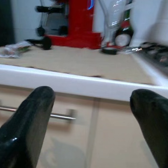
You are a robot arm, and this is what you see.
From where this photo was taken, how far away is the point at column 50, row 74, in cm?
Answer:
27.5 cm
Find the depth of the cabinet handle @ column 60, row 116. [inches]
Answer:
11.5 in
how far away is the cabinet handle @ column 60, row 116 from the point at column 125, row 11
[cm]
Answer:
58.7 cm
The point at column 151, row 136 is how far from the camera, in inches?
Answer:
3.1 in
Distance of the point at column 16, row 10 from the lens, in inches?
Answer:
31.7 in
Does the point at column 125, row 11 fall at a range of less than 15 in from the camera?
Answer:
No
